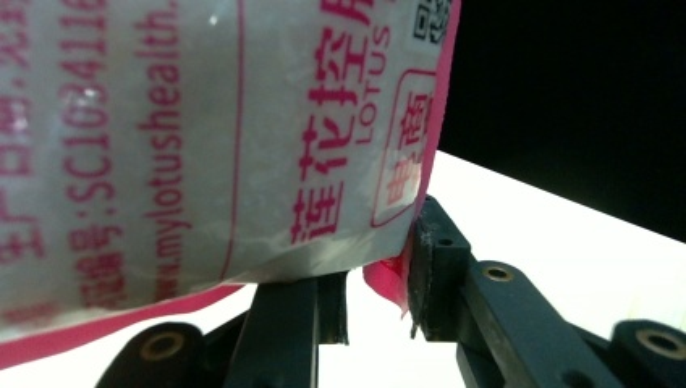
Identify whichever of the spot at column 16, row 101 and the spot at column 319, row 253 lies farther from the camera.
spot at column 319, row 253
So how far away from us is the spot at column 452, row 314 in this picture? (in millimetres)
79
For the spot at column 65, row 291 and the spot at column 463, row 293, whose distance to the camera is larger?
spot at column 463, row 293
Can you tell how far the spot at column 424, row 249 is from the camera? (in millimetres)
76
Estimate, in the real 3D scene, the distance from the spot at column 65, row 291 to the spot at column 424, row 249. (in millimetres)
63
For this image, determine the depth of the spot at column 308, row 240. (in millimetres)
66
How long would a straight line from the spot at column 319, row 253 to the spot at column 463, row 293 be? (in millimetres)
32
